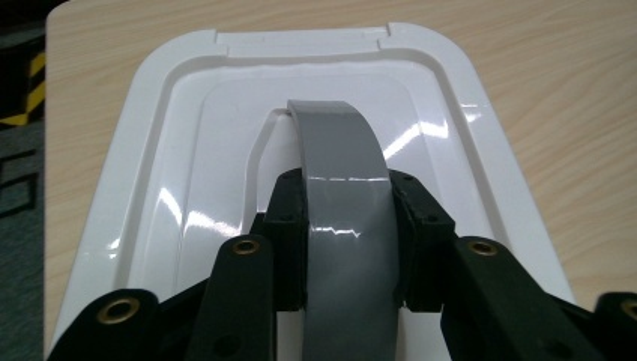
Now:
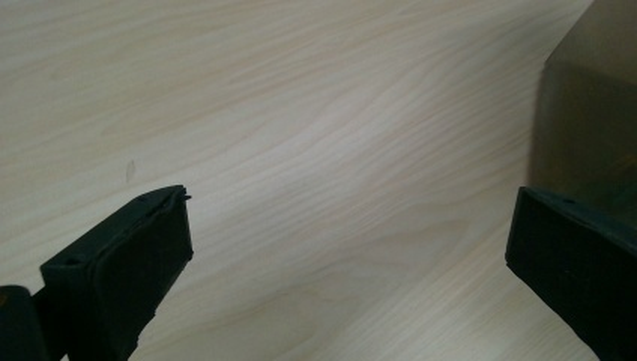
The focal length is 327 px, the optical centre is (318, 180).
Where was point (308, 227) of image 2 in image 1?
hidden
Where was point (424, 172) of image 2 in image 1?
[615, 198]
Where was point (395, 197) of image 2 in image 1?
[583, 227]
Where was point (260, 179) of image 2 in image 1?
hidden
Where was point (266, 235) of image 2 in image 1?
hidden
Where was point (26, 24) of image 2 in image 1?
[150, 16]
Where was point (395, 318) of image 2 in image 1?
out of view
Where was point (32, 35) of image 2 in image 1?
[155, 25]
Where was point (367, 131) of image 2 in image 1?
[531, 144]
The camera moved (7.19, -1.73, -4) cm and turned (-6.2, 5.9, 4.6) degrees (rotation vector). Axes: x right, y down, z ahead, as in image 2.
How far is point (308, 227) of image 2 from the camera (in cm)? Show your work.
In image 1: hidden, so can't triangulate
Depth ≈ 21.8 cm
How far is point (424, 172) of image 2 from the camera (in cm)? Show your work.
In image 1: (615, 198)
Lens distortion: small
With the camera's turn undone = (615, 198) rotated by (6.2, -5.9, -4.6) degrees = (559, 142)
Parallax in x = 559 − 424 = 135 px
Pixels from centre = 559 − 318 = 241 px
Depth = (focal length × move right − pixels from centre × move ahead) / parallax = (327 × 7.19 − 241 × (-4)) / 135 = (2351.13 − (-964)) / 135 = 3315.13 / 135 = 24.6 cm
